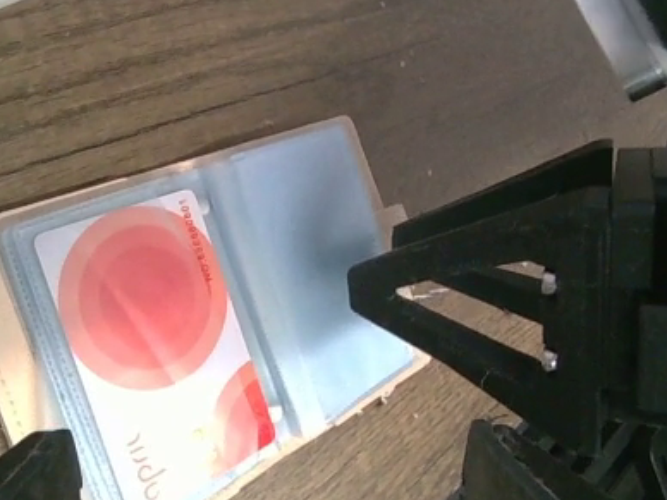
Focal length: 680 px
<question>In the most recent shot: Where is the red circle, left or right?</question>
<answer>left</answer>
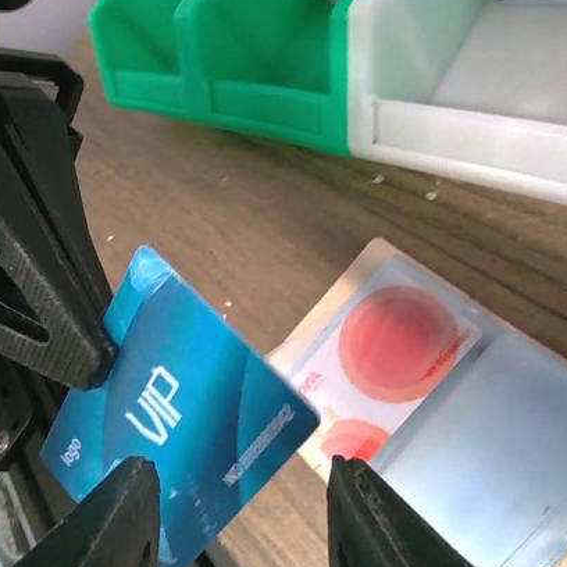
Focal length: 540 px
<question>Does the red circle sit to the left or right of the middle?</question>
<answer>right</answer>
